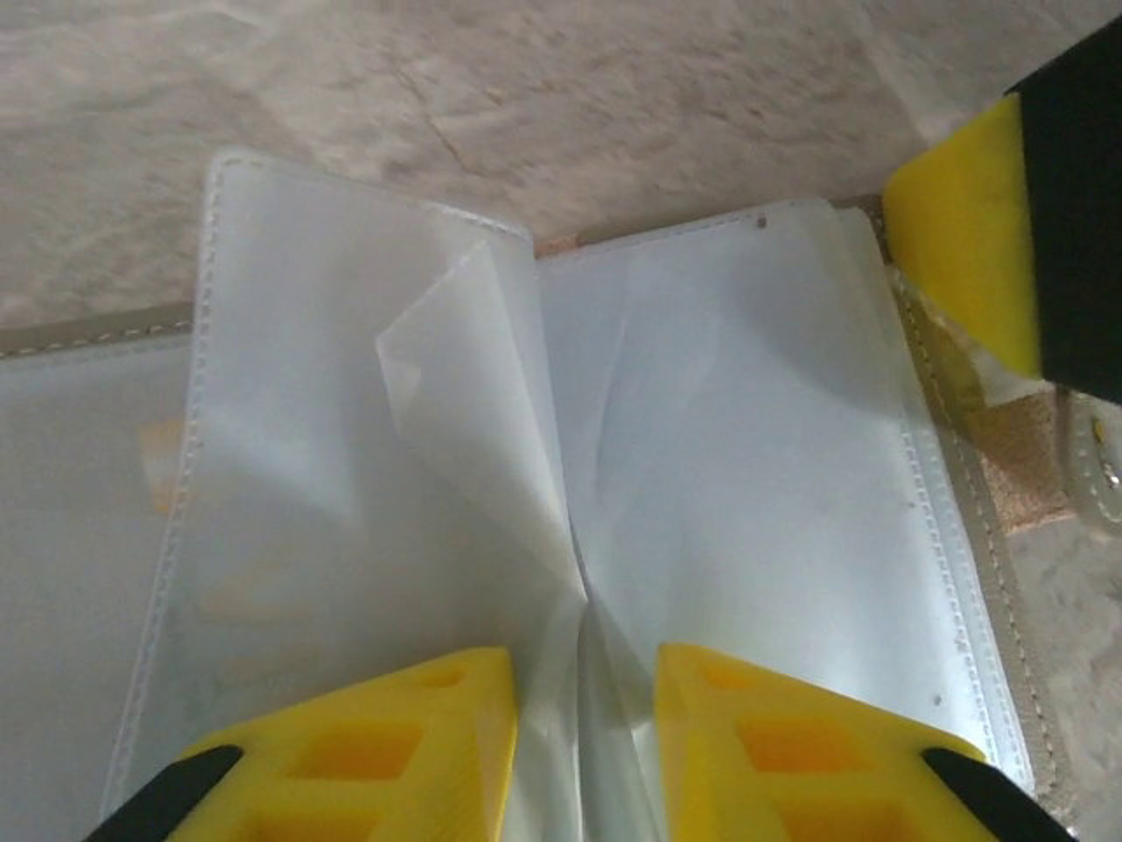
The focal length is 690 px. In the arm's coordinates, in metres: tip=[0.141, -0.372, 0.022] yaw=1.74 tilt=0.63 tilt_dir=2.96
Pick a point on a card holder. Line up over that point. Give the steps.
Card holder: at (737, 456)
Where the gripper would land: (578, 680)
Error right in the picture ≈ 0.023 m
Error up in the picture ≈ 0.030 m
Picture right, in the arm's axes = (cos(yaw), sin(yaw)) = (cos(1.74), sin(1.74)) = (-0.168, 0.986)
Picture up, in the arm's axes = (-sin(yaw), cos(yaw)) = (-0.986, -0.168)
Move = error right × picture right + error up × picture up = 0.023 × (-0.168, 0.986) + 0.030 × (-0.986, -0.168) = (-0.033, 0.018) m
Target = tip + move = (0.141, -0.372) + (-0.033, 0.018) = (0.108, -0.354) m
Length of the move = √((-0.033)² + 0.018²) = 0.038 m
Lined up to begin with (within 0.02 m)? 0.038 ≥ 0.02, so no
